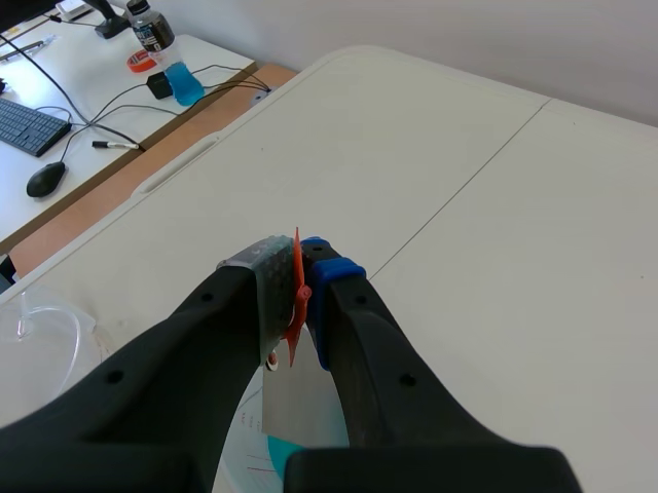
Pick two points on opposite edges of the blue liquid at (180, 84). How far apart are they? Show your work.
Physical size ≈ 5.6 cm
Opposite edges: (172, 90), (193, 77)
Size in the image = √((193 − 172)² + (90 − 77)²) = 25 px
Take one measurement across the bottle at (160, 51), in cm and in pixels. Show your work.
Physical size ≈ 5.7 cm
Opposite edges: (152, 57), (175, 43)
Size in the image = √((175 − 152)² + (57 − 43)²) = 27 px
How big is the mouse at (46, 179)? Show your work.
Physical size ≈ 10.0 cm
Opposite edges: (30, 196), (63, 163)
Size in the image = √((63 − 30)² + (196 − 163)²) = 47 px
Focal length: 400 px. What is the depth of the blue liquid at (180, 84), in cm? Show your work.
Depth = focal length × physical size / size in the image = 400 × 5.6 / 25 = 89.6 cm
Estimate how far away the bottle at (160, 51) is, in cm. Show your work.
Depth = focal length × physical size / size in the image = 400 × 5.7 / 27 = 84.4 cm
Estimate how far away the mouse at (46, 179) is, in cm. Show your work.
Depth = focal length × physical size / size in the image = 400 × 10.0 / 47 = 85.1 cm
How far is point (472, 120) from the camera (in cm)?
38.3
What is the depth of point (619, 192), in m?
0.301
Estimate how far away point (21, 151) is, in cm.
98.4
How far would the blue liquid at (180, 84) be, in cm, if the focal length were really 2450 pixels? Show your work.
Depth = focal length × physical size / size in the image = 2450 × 5.6 / 25 = 548.8 cm
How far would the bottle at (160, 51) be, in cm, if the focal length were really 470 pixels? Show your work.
Depth = focal length × physical size / size in the image = 470 × 5.7 / 27 = 99.2 cm
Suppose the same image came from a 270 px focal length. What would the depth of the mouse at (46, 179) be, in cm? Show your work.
Depth = focal length × physical size / size in the image = 270 × 10.0 / 47 = 57.4 cm
